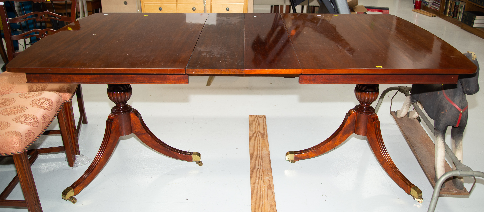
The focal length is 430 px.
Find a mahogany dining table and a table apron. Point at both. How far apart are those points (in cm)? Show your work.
Mahogany dining table: at (240, 56), depth ≈ 192.3 cm
Table apron: at (108, 79), depth ≈ 185.3 cm
Difference across the image ≈ 57.4 cm
Depth difference = 192.3 − 185.3 = 7.0 cm
Straight-line distance = √(difference across the image² + depth difference²) = √(57.4² + 7.0²) = 57.8 cm
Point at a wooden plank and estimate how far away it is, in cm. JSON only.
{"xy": [424, 151], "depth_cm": 253.0}
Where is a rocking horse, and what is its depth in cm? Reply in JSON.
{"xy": [445, 112], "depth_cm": 209.9}
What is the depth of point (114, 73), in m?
1.84
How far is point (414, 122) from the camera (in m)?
2.87
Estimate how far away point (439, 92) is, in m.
2.13
